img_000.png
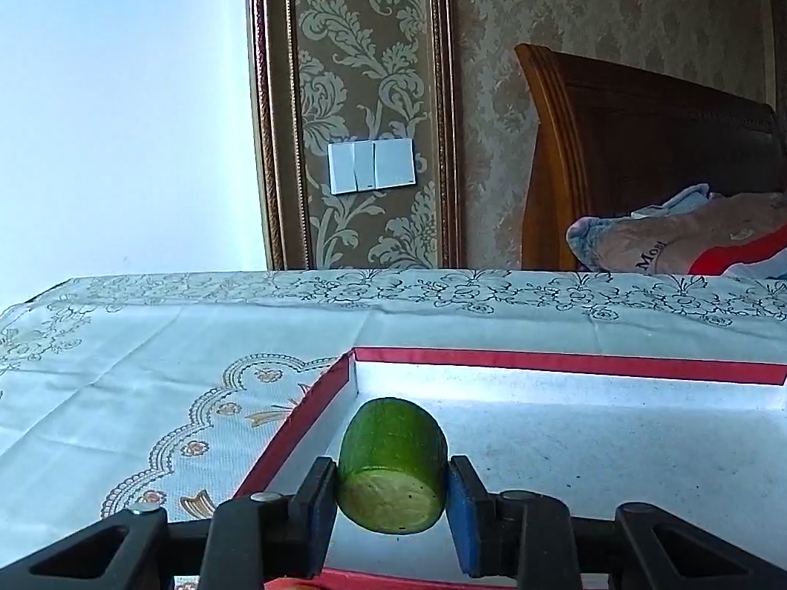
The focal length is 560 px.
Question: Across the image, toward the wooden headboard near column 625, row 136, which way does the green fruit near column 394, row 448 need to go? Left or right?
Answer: Right.

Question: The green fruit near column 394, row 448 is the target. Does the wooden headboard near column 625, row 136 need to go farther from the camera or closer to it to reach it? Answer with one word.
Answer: Closer.

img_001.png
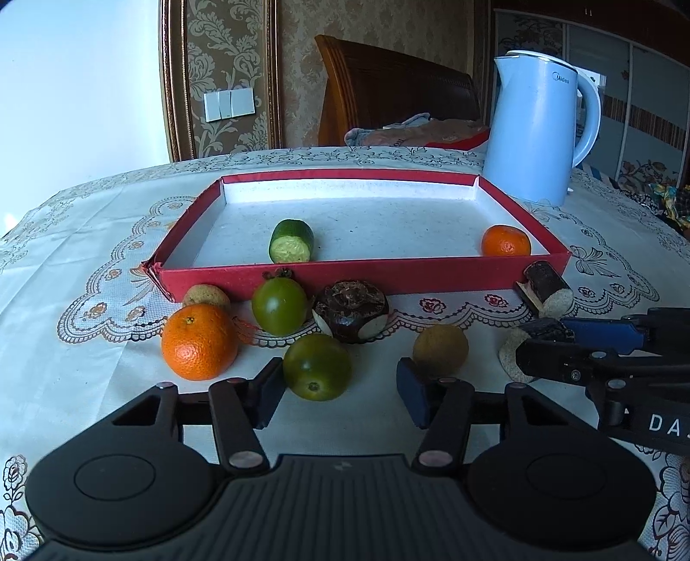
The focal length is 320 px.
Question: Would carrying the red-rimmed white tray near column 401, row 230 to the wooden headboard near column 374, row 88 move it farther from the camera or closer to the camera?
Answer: Farther.

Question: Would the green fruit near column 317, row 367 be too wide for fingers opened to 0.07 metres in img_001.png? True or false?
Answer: False.

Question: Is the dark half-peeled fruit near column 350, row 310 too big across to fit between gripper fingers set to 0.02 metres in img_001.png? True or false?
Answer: True.

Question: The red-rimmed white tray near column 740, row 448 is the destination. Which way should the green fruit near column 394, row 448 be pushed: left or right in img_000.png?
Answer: Right.

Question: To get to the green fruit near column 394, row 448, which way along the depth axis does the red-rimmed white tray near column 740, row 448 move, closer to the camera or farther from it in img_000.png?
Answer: Closer.

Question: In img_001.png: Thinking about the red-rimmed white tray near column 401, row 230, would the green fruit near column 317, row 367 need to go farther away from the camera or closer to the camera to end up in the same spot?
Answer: Farther.

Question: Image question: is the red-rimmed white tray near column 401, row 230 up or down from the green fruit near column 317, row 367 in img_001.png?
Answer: Up.

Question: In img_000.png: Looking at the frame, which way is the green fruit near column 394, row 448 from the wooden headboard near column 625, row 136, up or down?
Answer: Down.

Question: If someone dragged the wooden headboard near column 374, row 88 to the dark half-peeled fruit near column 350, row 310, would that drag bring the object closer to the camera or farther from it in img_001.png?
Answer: Closer.

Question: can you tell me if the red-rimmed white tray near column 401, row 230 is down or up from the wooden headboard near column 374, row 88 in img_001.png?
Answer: Down.

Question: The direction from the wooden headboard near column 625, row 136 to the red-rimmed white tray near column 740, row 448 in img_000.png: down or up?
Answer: Down.

